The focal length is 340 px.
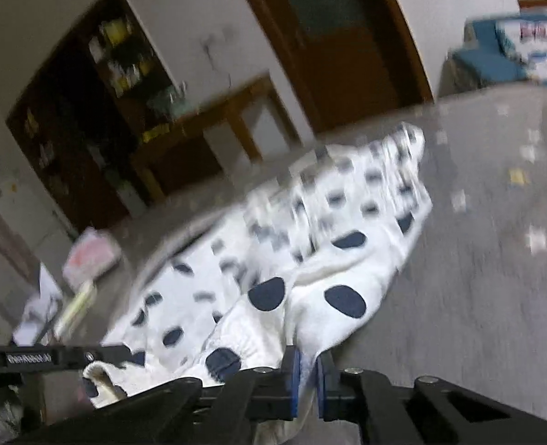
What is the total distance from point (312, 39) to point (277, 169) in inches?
78.88

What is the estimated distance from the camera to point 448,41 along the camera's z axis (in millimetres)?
1712

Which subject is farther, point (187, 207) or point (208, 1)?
point (208, 1)

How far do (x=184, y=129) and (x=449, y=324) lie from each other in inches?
69.12

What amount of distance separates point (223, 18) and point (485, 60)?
1.668 m

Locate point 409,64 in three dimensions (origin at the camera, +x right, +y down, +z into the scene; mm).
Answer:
(835, -1040, 1900)

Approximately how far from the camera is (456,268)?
0.777 feet

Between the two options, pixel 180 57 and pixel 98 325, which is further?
pixel 180 57

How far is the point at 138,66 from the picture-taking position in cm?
251.2

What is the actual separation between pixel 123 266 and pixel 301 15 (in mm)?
2211

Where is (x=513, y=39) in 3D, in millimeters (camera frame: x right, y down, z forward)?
(1282, -1094, 1355)

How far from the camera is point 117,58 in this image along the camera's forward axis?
248.8cm

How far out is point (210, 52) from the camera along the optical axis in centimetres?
221.9

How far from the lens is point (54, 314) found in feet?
2.082

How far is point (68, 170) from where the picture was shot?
3287 millimetres

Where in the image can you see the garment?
(306,253)

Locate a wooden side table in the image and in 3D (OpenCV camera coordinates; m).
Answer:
(243, 136), at (-0.155, -0.442, 1.715)

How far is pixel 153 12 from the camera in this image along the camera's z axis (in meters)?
2.090

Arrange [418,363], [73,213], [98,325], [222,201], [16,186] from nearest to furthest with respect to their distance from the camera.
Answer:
[418,363] → [98,325] → [222,201] → [16,186] → [73,213]
